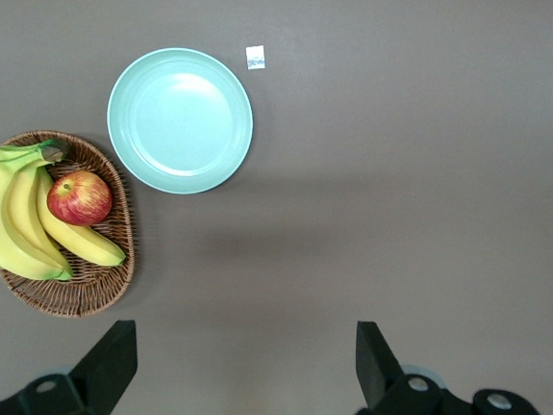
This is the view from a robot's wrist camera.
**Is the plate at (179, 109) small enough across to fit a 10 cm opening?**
No.

